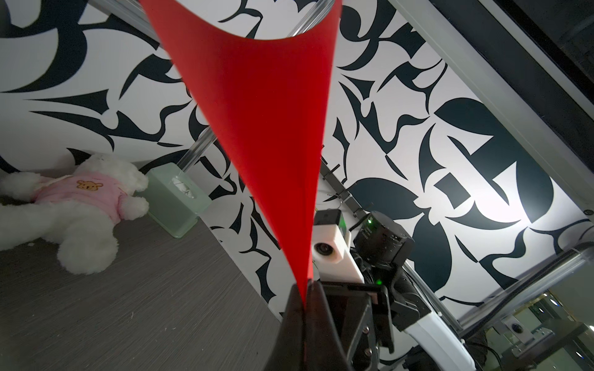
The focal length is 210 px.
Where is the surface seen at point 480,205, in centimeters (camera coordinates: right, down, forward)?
(55.6, 7.8, 64.7)

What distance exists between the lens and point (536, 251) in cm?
62.2

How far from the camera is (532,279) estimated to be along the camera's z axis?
61.4 cm

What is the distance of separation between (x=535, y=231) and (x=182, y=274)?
103.4 centimetres

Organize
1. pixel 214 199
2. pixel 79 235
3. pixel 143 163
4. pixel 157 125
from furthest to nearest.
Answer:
pixel 214 199 → pixel 143 163 → pixel 157 125 → pixel 79 235

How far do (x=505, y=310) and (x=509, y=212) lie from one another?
27.7 centimetres

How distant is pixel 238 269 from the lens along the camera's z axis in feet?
2.446

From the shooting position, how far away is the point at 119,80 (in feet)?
1.447

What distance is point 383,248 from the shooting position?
10.59 inches

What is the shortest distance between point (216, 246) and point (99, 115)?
475 millimetres

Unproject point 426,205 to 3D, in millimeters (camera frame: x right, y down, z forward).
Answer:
(404, 83, 678)

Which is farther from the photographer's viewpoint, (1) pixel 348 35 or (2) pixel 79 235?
(1) pixel 348 35

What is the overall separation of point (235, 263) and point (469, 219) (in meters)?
0.795

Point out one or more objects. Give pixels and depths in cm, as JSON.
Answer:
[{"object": "pale green box", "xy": [174, 198], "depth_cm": 60.2}, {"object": "white plush bear", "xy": [81, 198], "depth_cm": 40.6}]

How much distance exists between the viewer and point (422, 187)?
2.228 feet

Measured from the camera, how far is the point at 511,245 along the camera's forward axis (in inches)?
24.99

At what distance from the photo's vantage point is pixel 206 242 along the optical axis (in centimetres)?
70.8

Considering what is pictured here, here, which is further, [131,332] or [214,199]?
[214,199]
